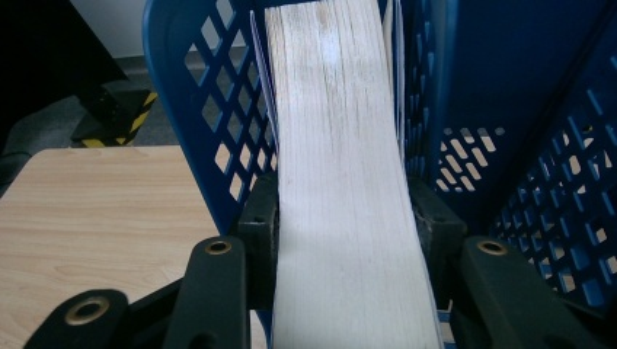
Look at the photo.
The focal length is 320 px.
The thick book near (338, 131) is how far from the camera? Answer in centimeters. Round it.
9
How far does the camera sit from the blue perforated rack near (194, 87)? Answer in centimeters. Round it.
11
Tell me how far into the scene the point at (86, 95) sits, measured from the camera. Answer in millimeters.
1339
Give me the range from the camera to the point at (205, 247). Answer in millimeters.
69
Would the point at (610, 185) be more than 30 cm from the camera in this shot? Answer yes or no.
No
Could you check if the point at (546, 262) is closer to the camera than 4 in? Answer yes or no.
No
